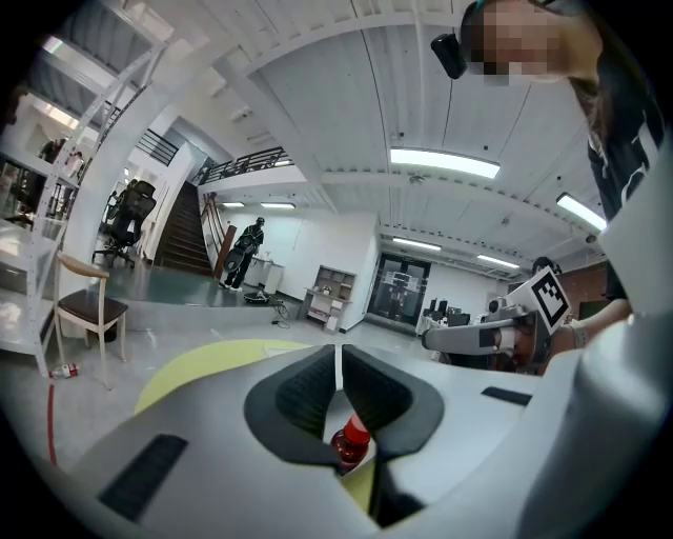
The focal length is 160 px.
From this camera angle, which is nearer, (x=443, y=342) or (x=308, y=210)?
(x=443, y=342)

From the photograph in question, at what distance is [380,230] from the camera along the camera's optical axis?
4250mm

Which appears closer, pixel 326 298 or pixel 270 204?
pixel 326 298

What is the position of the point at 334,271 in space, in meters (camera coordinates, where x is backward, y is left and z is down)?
(-3.548, 0.045, 0.056)

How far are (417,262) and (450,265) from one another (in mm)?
1185

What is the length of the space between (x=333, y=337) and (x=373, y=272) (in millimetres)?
2943

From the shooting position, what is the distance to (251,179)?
11.144 feet

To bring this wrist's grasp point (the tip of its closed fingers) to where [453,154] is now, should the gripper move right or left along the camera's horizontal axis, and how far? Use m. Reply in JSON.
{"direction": "right", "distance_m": 1.164}

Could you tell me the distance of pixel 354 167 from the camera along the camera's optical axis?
7.825ft

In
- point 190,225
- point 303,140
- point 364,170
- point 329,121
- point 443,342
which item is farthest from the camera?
point 190,225

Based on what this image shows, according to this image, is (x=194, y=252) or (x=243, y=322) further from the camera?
(x=194, y=252)

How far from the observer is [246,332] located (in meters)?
1.917

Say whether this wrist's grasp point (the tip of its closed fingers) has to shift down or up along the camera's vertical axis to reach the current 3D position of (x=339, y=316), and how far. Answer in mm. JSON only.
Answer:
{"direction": "down", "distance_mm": 889}

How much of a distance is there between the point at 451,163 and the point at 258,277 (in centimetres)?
445.9

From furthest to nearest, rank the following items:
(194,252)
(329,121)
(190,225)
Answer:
1. (190,225)
2. (194,252)
3. (329,121)

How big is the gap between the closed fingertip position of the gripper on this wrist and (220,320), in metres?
2.229

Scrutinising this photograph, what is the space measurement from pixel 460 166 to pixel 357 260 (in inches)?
100.42

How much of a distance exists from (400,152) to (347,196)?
1.985 meters

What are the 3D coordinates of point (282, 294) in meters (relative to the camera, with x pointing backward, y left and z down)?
(-3.865, 1.377, 0.649)

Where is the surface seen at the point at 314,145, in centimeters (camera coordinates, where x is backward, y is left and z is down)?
(-209.2, 34.0, -190.3)

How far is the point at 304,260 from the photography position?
3860mm

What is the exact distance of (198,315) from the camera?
54.88 inches

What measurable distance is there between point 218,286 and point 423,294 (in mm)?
5900

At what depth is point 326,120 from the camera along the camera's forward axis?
1.594 meters

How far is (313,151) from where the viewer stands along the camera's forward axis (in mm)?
2211

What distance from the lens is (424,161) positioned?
1396mm

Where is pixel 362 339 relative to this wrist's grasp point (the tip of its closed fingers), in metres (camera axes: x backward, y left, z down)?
(-3.164, -0.544, 1.496)
